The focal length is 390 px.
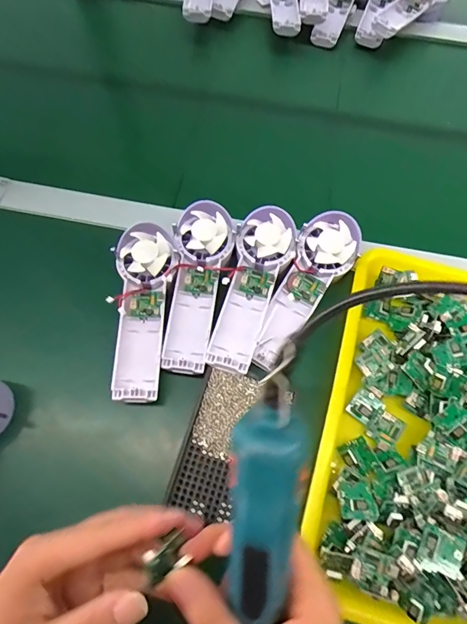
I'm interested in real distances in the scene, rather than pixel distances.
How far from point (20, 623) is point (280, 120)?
0.700m

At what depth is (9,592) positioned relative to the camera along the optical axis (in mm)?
209

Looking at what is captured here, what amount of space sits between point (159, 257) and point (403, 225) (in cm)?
75.2

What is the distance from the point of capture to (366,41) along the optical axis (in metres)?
0.591

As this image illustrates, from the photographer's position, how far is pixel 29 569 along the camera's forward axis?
0.212m

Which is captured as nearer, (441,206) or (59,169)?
(59,169)

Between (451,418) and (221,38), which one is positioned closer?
(451,418)

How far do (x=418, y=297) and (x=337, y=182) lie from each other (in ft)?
1.559

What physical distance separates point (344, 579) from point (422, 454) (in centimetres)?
12.3

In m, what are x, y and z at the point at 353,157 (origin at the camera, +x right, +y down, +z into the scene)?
(0.246, -0.315, 0.795)

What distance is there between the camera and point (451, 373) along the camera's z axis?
348mm

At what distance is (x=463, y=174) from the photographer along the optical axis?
876mm

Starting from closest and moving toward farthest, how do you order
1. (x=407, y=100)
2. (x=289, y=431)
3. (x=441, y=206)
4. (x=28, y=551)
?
1. (x=289, y=431)
2. (x=28, y=551)
3. (x=407, y=100)
4. (x=441, y=206)

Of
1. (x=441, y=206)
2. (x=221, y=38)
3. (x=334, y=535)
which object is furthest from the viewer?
(x=441, y=206)

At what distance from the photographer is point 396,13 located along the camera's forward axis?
58.2 cm

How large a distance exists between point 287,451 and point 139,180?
0.919 meters

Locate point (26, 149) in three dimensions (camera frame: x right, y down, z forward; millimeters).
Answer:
(-257, -202, 485)

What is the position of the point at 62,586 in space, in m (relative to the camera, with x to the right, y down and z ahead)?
(-0.103, 0.165, 0.235)

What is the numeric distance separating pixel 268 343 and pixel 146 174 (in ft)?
2.435

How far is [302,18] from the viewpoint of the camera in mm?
580

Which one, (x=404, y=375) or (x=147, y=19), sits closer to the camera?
(x=404, y=375)

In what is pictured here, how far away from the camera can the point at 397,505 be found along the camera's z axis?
32.2cm

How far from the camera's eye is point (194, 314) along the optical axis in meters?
0.392
